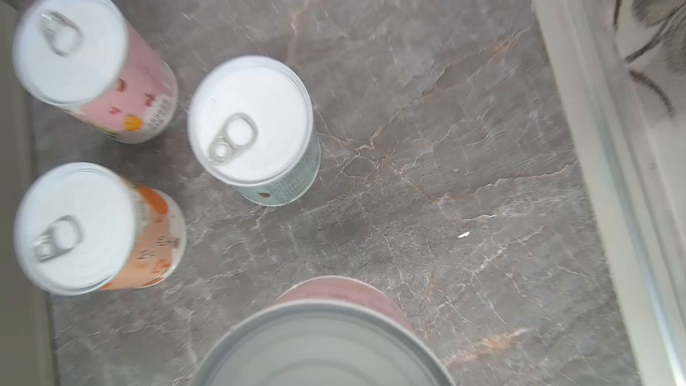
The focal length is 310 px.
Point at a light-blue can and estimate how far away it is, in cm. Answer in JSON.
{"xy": [252, 127], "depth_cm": 18.3}
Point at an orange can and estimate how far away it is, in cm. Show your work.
Pixel: (96, 230)
Opposite edges: (90, 163), (106, 290)
Size in pixels = sqrt((106 - 90)^2 + (290 - 163)^2) = 128 px
Physical size ≈ 7.3 cm
Distance = focal length * physical size / size in pixels = 310 * 7.3 / 128 = 17.7 cm
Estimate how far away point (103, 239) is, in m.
0.184
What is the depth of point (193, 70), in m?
0.256
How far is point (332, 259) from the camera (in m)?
0.231
